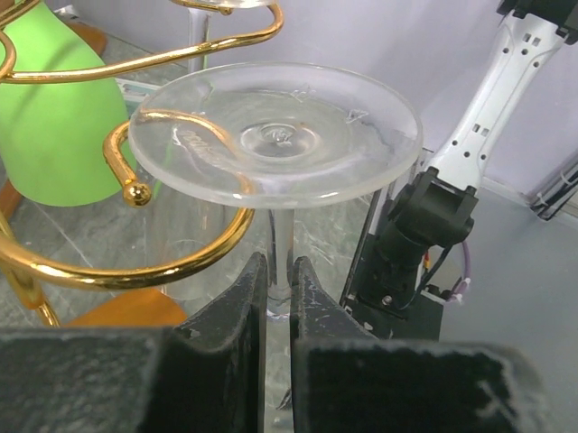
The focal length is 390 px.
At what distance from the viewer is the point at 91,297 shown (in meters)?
0.408

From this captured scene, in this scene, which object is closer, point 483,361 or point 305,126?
point 483,361

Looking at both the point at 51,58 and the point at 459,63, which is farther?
the point at 459,63

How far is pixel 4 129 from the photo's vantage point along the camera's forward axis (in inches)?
8.95

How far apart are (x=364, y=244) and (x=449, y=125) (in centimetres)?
30.6

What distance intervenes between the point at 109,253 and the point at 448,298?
0.426m

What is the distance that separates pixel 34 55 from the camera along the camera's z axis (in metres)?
0.207

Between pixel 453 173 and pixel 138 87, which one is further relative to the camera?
pixel 138 87

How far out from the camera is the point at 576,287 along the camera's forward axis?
592 millimetres

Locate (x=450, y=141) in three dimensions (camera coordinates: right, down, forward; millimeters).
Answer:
(178, -83, 423)

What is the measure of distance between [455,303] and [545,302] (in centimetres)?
15.8

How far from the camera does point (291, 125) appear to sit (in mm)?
109

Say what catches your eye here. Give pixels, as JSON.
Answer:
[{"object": "inverted wine glass", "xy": [276, 135]}, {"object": "rack", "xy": [28, 263]}]

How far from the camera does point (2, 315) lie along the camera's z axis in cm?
37.8

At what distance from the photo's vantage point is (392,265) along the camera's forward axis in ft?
1.649

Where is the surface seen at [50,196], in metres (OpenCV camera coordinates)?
(-0.153, -0.013, 0.254)

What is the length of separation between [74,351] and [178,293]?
16.43 inches

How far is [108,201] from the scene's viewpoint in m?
0.494
